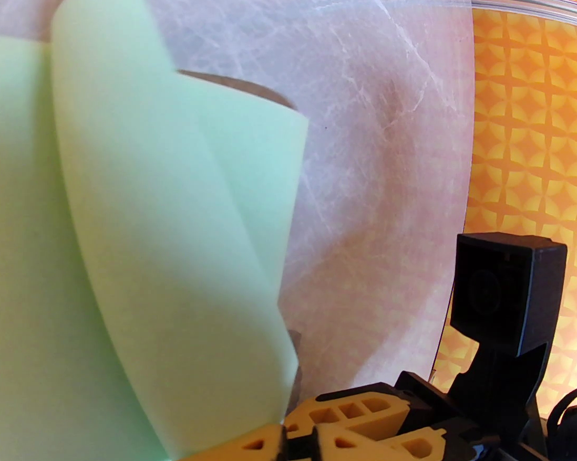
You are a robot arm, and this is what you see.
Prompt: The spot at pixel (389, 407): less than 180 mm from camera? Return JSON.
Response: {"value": true}

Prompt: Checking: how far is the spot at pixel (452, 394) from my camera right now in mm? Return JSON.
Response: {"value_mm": 139}

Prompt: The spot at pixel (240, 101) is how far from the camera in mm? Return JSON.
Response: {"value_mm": 86}

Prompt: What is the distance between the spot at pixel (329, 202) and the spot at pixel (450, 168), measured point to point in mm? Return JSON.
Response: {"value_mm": 245}

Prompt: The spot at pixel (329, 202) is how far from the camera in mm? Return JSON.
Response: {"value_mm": 133}

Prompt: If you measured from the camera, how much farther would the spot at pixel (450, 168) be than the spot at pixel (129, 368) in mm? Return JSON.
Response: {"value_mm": 253}

